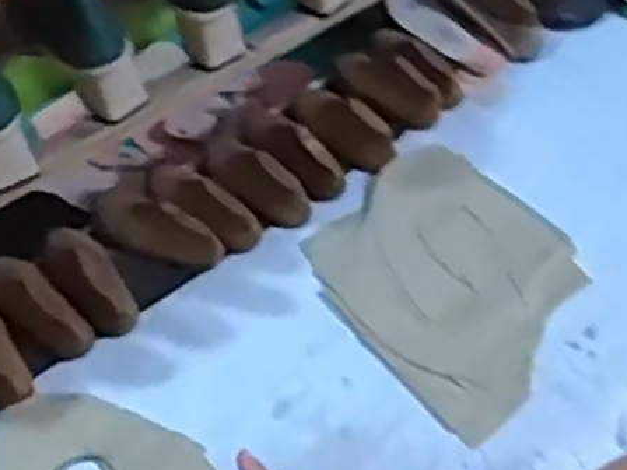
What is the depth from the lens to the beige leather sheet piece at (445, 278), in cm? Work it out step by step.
Edges: (318, 228), (505, 423)
True size across the view: about 25.2 cm
Apparent size = sqrt((505 - 318)^2 + (423 - 228)^2) = 270 px
Focal length: about 980 px
Depth = focal length * true size / apparent size = 980 * 25.2 / 270 = 91.5 cm
